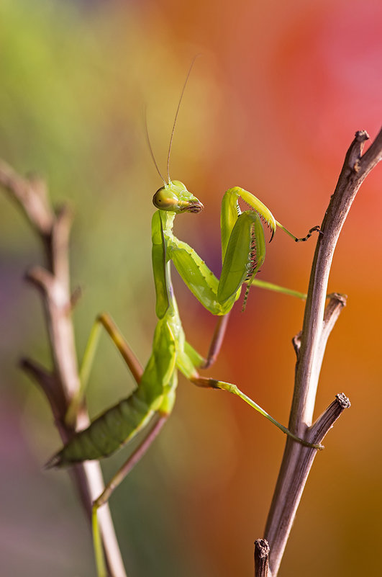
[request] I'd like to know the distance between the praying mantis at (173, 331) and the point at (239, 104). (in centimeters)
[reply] 6.7 centimetres
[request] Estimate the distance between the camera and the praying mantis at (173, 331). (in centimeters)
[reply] 10.5 centimetres
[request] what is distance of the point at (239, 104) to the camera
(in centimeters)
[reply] 15.5 centimetres
